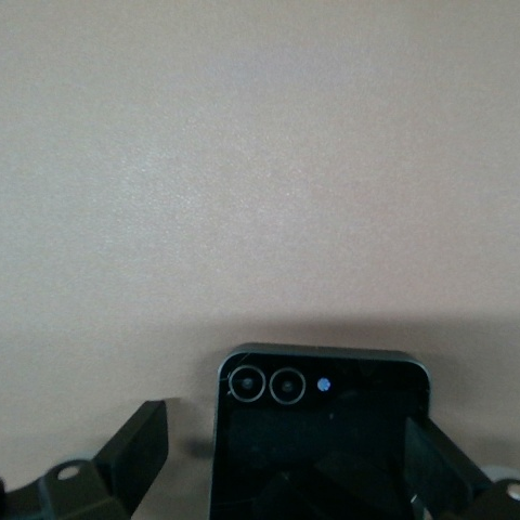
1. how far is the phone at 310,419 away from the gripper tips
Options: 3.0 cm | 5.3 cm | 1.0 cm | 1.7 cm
3.0 cm
